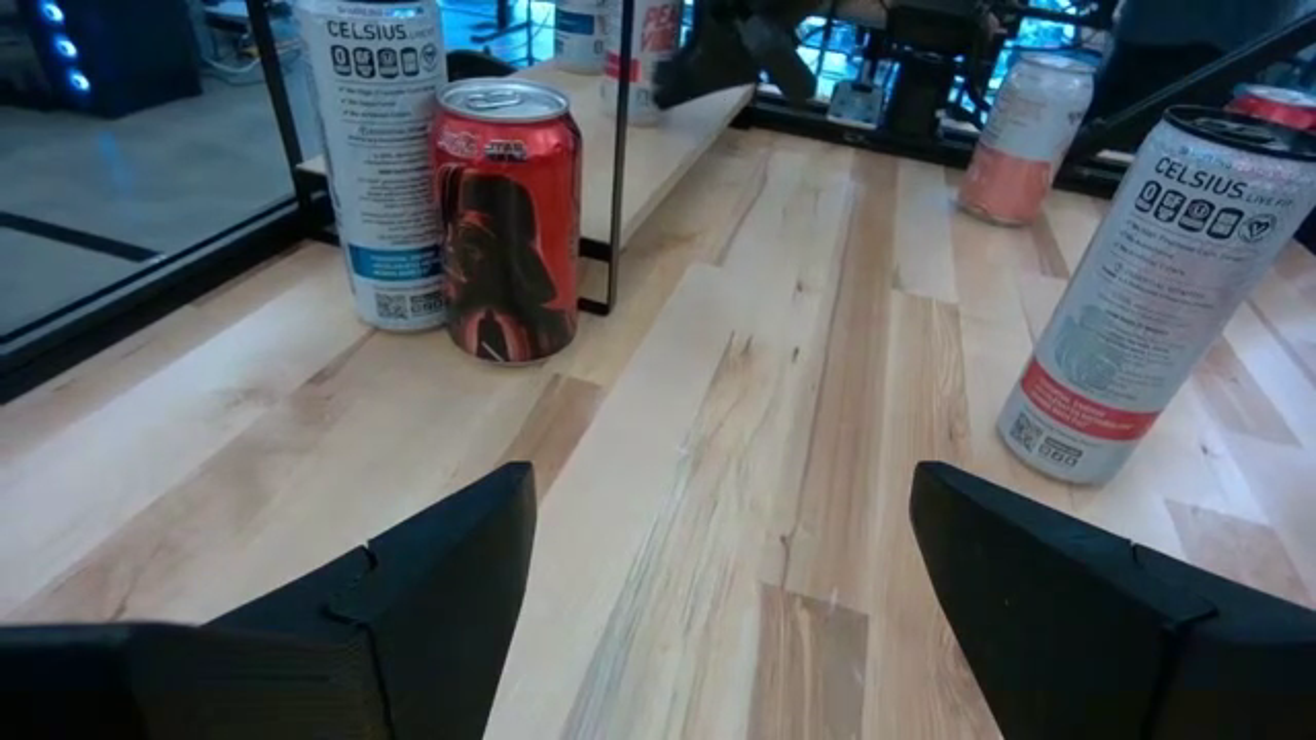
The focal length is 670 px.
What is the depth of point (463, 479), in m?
0.29
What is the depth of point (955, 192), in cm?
64.0
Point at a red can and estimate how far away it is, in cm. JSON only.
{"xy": [504, 126], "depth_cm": 26.4}
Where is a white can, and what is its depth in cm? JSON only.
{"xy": [373, 42], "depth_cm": 25.4}
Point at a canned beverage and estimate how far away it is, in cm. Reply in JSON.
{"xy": [1214, 204], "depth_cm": 23.4}
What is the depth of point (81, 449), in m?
0.28
